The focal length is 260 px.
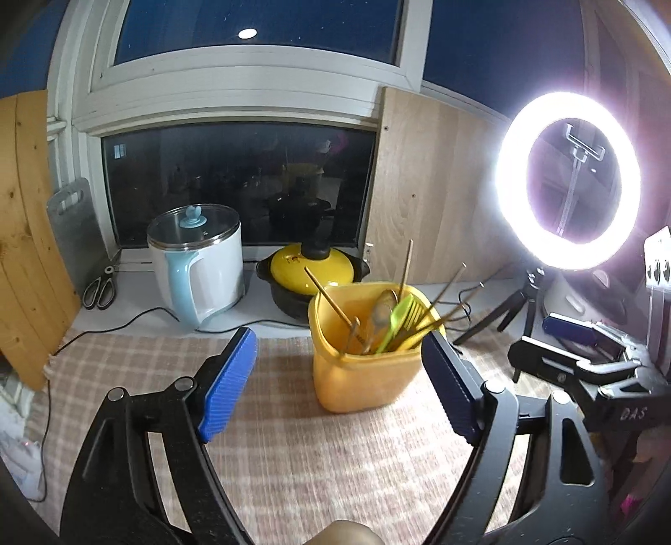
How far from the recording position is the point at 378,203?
19.14 inches

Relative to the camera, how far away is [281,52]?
1.087 feet

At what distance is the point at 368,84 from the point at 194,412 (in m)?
0.518

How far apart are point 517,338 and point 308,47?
739 mm

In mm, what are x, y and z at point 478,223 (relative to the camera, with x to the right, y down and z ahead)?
(353, -104, 568)

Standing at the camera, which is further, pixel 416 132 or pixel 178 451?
pixel 416 132

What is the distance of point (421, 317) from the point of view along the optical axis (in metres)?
0.302

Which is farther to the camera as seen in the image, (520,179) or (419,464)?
(520,179)

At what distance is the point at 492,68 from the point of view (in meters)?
0.435

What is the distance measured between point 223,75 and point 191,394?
0.478 meters

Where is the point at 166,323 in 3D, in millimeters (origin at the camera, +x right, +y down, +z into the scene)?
(-299, 102, 377)

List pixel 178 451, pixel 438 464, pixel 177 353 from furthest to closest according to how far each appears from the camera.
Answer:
1. pixel 177 353
2. pixel 438 464
3. pixel 178 451

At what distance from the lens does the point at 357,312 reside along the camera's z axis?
1.087 ft

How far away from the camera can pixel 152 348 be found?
1.071 feet

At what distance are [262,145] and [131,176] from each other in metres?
0.320

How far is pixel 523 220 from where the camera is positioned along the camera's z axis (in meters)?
0.296

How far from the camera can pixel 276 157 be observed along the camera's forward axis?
1.636 feet

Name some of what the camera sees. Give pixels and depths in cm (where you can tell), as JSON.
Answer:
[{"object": "green fork", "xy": [413, 310], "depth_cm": 31.8}, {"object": "cloth-covered tabletop", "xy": [294, 461], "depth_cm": 23.8}, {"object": "grey cutting board", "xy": [76, 234]}]
